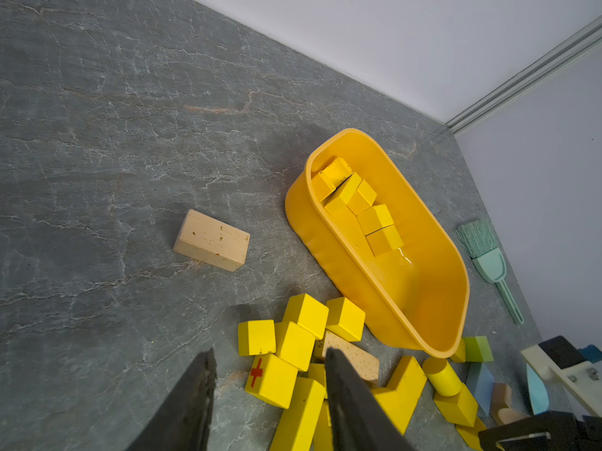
Q: How far should the end effector advance along its axis to be level with the red cross at 256,372 in inches?
A: Approximately 2.9 inches.
Q: In the wrist camera image, what side-to-side and up-down translation aligns the tool tip with the red cross at 256,372 in inches?
A: Shift 0.3 inches to the left and 4.4 inches down.
